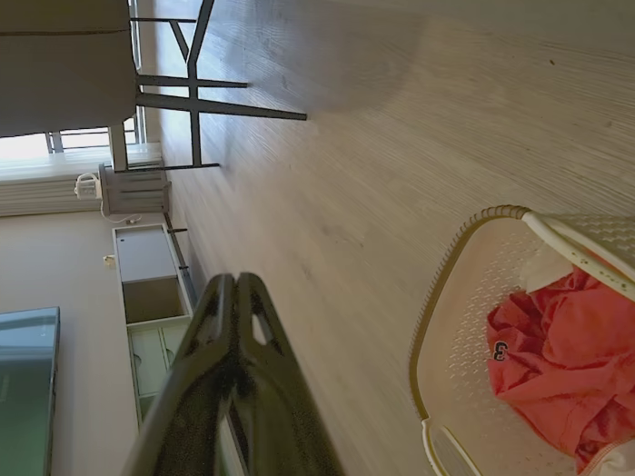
So how much further back is point (68, 210) than point (126, 418), then?

1.21 m

Could you check which is nearer to the camera, point (359, 208) or point (181, 295)?

point (359, 208)

quick q: point (451, 292) under 0.4 m from the cam?

nope

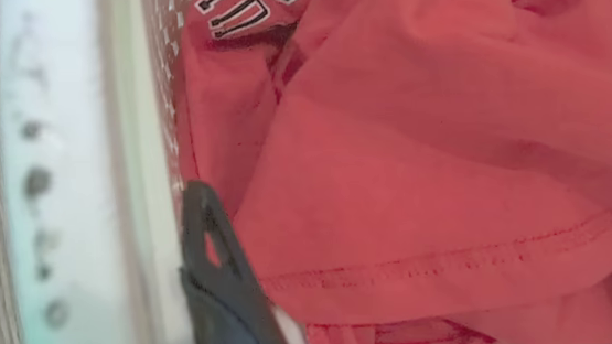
Could you check which is nearer to the camera, point (218, 107) or point (495, 54)?

point (495, 54)

quick q: point (326, 135) under 0.2 m from the cam?

yep

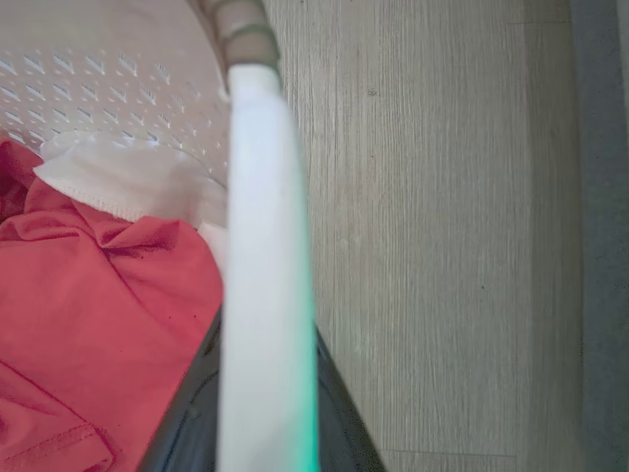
Could you check which is nearer to the camera, point (399, 288) or point (616, 132)?

point (616, 132)

quick q: point (613, 150) under 0.08 m from the cam?

nope

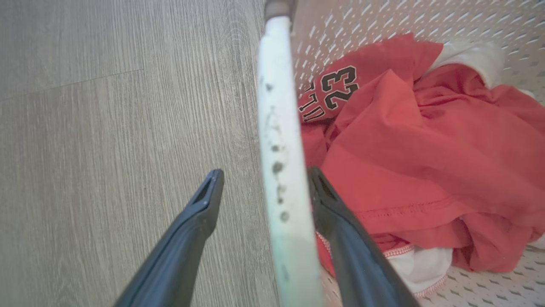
Could you check which is nearer to the camera, point (463, 122) or point (67, 153)?

point (463, 122)

quick q: point (88, 293) under 0.1 m from the cam?

nope

